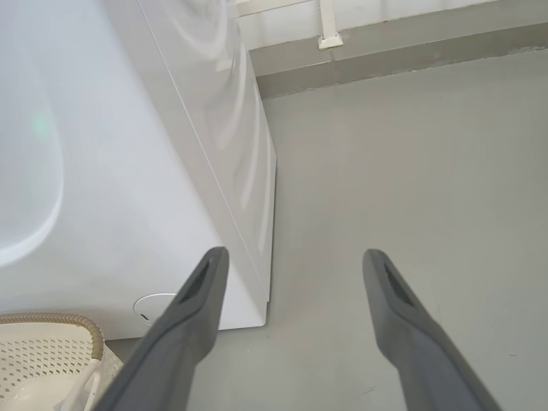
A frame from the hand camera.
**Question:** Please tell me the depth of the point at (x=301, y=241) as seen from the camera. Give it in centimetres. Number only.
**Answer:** 57.4

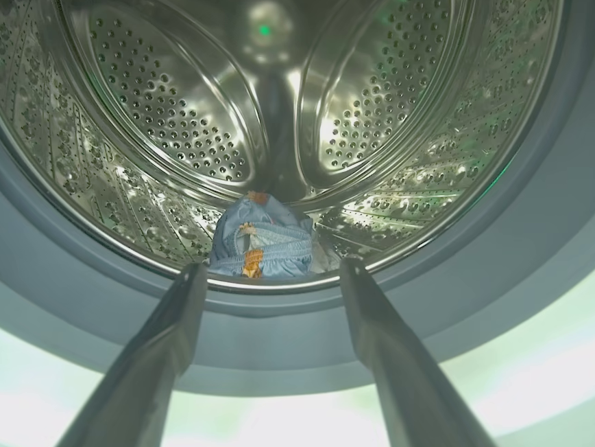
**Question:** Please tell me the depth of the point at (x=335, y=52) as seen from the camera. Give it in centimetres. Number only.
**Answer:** 38.7

